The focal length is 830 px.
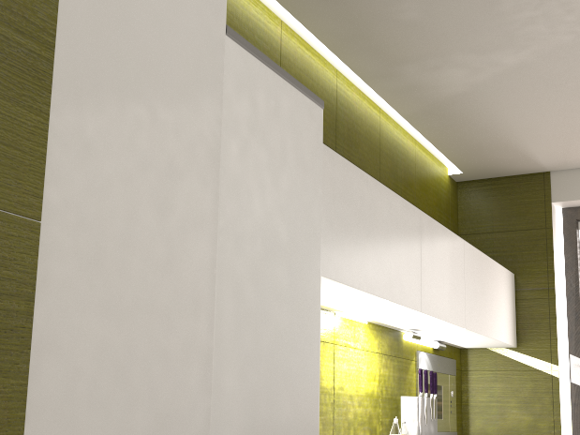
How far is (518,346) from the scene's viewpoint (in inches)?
192

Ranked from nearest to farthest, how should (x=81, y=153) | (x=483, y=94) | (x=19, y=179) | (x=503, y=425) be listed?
(x=19, y=179)
(x=81, y=153)
(x=483, y=94)
(x=503, y=425)

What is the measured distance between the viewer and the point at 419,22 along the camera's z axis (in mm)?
3178

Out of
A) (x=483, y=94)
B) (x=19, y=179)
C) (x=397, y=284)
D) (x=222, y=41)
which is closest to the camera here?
(x=19, y=179)

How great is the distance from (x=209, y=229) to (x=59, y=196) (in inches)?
18.2

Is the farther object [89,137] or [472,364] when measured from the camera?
[472,364]

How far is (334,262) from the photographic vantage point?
8.78ft

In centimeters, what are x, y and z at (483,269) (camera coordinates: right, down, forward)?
(100, 27, 435)

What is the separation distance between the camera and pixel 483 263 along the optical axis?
436 centimetres

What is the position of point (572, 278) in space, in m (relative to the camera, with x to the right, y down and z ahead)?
(1.67, 0.36, 4.99)

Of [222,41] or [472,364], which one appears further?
[472,364]

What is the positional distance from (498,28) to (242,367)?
195cm

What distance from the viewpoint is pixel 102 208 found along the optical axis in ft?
4.82

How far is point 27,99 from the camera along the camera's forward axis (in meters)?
1.32

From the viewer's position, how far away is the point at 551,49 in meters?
3.40

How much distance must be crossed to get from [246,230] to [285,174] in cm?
26

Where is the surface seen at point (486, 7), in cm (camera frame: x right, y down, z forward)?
(71, -75, 307)

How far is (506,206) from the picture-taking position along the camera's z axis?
16.7 feet

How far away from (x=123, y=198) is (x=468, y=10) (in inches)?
77.5

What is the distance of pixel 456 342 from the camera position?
15.3 feet

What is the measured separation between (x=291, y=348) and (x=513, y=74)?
2060 millimetres

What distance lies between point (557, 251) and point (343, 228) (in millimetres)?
2658

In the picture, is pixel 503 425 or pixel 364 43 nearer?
pixel 364 43
